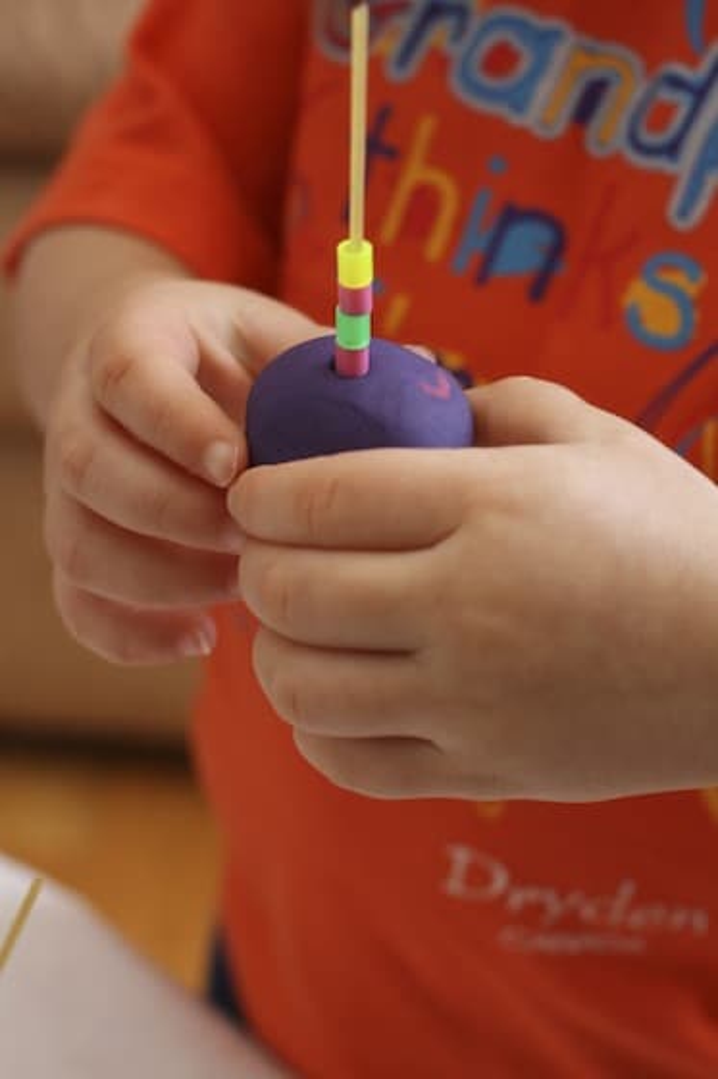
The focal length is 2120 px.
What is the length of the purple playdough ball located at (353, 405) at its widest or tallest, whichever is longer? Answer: 0.043 meters
